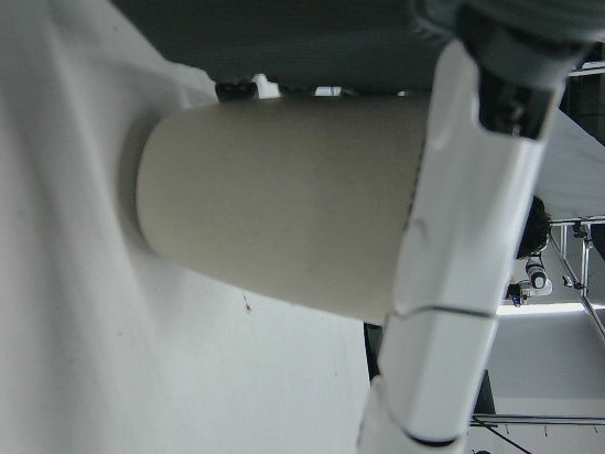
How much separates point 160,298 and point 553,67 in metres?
0.152

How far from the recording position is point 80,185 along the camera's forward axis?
0.479 feet

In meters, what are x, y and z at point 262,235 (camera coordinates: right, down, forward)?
(-0.010, 0.002, 0.130)

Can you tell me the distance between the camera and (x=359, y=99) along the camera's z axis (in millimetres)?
125

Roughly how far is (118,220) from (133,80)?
0.164ft

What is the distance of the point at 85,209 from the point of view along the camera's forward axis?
14.7cm

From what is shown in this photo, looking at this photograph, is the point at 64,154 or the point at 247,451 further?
the point at 247,451

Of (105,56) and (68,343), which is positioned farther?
(105,56)

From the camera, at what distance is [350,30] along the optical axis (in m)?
0.077

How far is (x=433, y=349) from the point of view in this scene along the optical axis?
0.285ft

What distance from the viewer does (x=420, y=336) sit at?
0.286 ft

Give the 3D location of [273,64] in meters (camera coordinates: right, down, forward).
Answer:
(-0.005, -0.031, 0.097)

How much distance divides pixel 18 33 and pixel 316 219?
8.8 centimetres

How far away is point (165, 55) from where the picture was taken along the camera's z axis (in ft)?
0.314

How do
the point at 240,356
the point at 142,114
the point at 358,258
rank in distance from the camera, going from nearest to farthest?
the point at 358,258 → the point at 142,114 → the point at 240,356

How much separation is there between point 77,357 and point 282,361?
0.189 metres

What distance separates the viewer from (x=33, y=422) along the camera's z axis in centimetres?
12.5

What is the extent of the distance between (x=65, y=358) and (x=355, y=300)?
7.9 centimetres

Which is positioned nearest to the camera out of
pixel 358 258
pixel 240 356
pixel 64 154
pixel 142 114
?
pixel 358 258

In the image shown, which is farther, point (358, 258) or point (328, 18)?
point (358, 258)

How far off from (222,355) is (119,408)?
0.077m

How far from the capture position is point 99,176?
154 millimetres

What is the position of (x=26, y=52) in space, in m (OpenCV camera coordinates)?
(-0.070, -0.044, 0.128)
